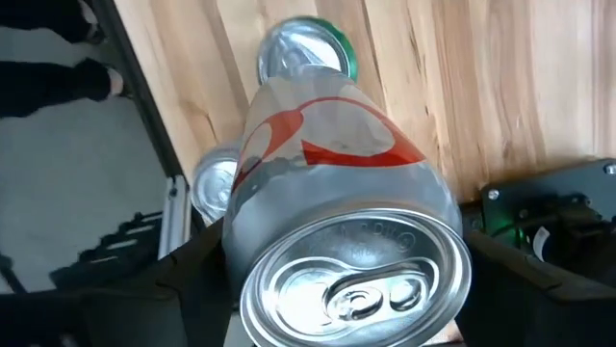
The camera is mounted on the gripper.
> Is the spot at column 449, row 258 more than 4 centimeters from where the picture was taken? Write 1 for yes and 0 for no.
1
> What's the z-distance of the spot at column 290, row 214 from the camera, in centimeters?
~7 centimeters
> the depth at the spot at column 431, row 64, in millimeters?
~290 millimeters
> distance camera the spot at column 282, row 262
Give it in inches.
~3 inches
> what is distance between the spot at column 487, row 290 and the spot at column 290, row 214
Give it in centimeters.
~5 centimeters
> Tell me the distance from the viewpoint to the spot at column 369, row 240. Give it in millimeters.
~70 millimeters
